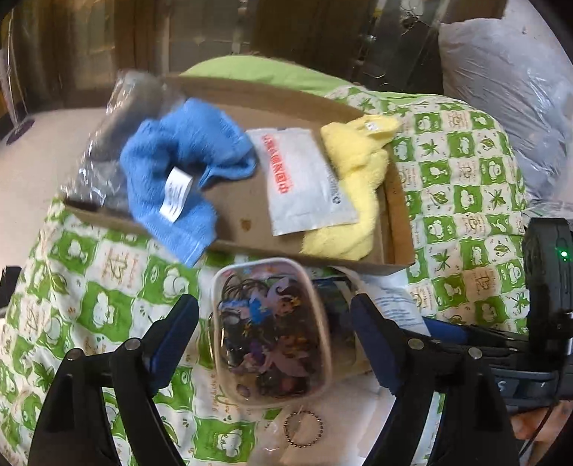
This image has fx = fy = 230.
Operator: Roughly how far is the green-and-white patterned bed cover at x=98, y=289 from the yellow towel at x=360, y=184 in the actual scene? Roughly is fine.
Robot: ~0.24 meters
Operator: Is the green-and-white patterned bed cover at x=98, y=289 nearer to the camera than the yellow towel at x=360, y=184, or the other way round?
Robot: the green-and-white patterned bed cover
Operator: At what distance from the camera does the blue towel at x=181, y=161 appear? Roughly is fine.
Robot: ~0.17 meters
